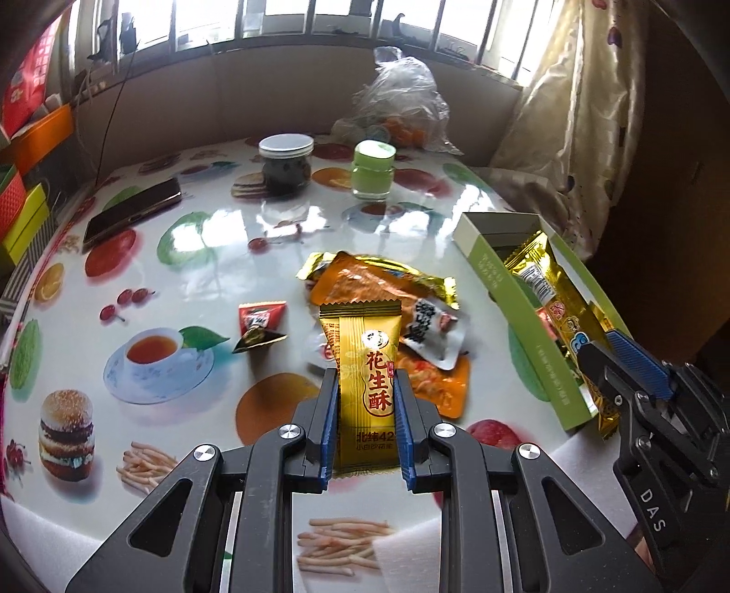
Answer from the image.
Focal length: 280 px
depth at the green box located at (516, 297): 22.5 cm
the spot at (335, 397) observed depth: 9.8 cm
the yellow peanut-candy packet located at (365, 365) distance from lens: 11.2 cm
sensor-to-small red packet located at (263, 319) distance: 18.5 cm
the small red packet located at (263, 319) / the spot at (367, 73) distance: 55.8 cm
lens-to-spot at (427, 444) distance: 7.4 cm
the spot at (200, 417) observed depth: 15.5 cm
